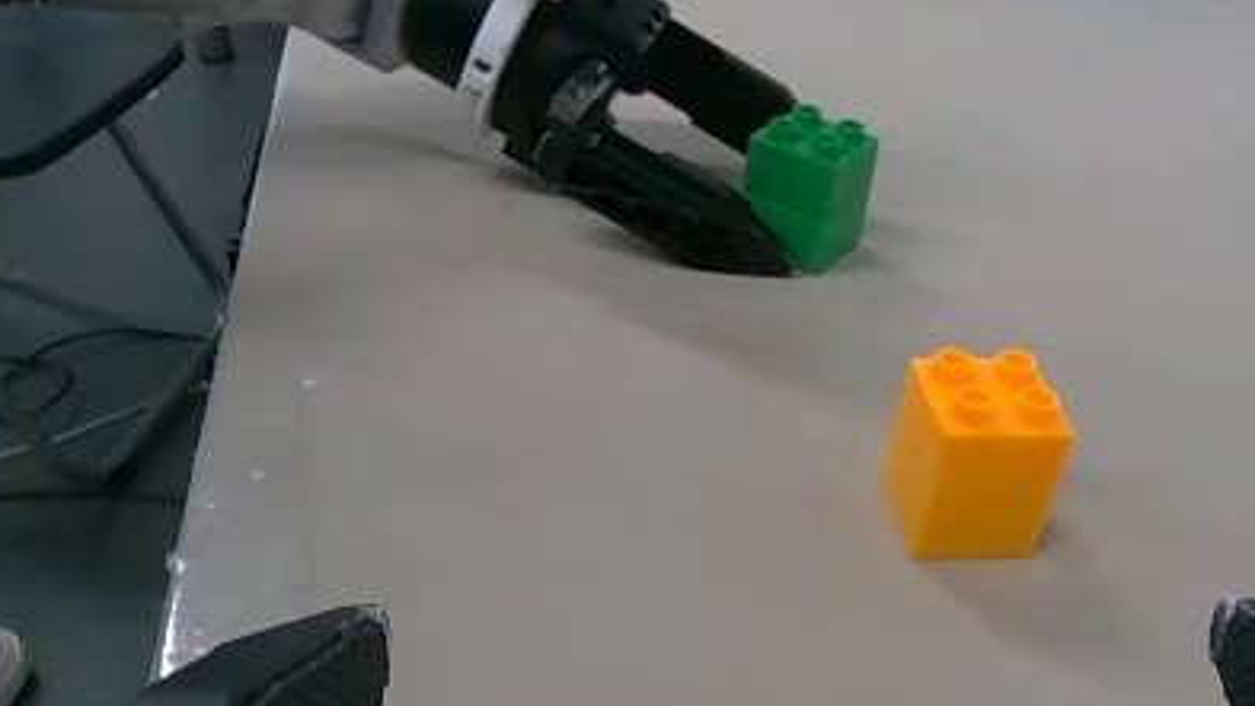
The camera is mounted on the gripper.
(1) Give me the width of the yellow-orange cube located at 988,436, please. I need it in cm.
Solution: 4.1 centimetres
(2) Which is nearest the camera out of the yellow-orange cube located at 988,436 and the green cube located at 809,174?
Solution: the yellow-orange cube
(3) How wide is the green cube located at 809,174, for grasping purposes (cm)?
Solution: 3.9 centimetres
